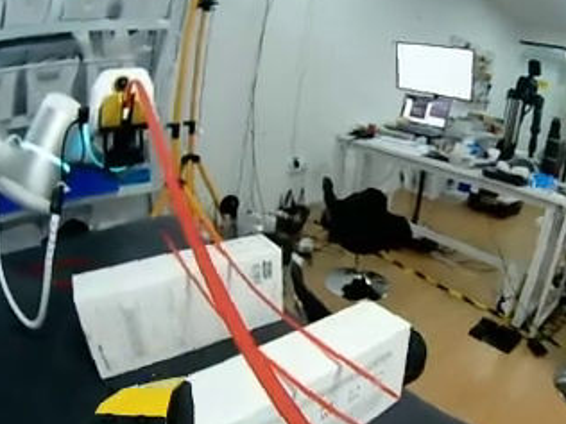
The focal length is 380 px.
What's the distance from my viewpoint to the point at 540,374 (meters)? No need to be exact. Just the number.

1.3

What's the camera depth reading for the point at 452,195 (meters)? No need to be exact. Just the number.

3.9

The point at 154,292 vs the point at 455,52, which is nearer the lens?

point at 154,292

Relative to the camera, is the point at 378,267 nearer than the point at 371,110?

Yep

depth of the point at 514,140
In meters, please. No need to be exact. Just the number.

3.3

